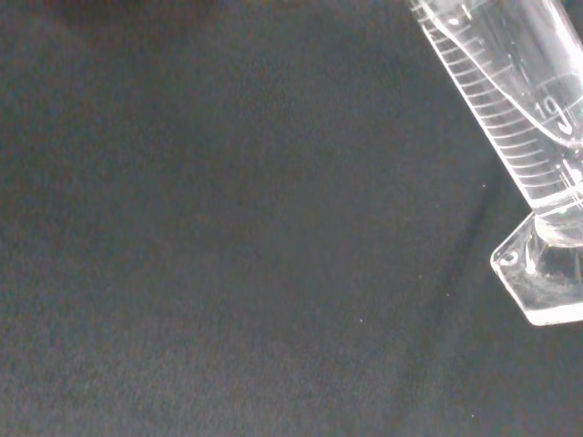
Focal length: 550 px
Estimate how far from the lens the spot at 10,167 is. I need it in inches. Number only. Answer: 9.2
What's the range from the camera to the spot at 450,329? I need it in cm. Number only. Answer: 28.4
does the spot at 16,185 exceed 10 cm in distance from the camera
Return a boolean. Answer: True
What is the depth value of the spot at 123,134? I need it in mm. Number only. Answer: 244
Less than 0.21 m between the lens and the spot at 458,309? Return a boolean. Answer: False
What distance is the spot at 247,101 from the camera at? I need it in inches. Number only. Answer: 10.2
